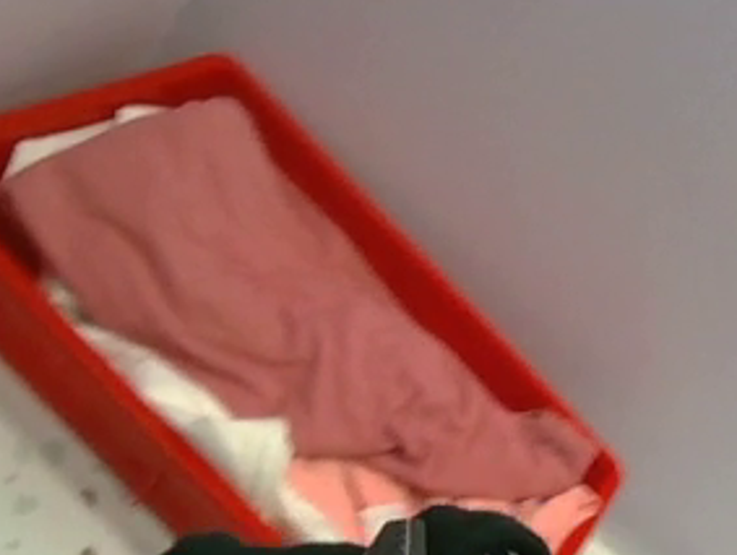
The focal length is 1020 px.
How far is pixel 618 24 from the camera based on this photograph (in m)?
0.648

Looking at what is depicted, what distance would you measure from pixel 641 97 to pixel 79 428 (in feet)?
1.321

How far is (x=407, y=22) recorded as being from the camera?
71.1 cm

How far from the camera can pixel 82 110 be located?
0.662 metres

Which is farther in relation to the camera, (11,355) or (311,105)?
(311,105)

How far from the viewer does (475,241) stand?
2.496 feet

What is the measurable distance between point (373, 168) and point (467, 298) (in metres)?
0.121

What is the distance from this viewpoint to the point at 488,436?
695 millimetres

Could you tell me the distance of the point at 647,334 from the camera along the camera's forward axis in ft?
2.402

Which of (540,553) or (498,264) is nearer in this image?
(540,553)

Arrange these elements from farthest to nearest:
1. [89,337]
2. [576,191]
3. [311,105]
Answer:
[311,105] > [576,191] > [89,337]

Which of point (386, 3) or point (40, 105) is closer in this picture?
point (40, 105)

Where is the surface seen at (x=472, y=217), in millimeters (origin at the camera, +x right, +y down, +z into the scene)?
(78, -43, 753)

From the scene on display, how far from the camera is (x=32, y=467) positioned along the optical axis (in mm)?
580

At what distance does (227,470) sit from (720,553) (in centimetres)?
45.6

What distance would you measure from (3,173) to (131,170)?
0.232 feet

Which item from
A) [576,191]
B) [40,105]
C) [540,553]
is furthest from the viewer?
[576,191]

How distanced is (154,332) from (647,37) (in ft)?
1.160

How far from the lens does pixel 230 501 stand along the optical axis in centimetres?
53.7

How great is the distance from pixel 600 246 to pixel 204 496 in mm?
337

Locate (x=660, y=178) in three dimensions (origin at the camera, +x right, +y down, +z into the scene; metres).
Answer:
(0.197, -0.067, 0.677)

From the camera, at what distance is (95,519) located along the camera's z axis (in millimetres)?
579

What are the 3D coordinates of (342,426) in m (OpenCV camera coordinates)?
(-0.015, 0.094, 0.644)
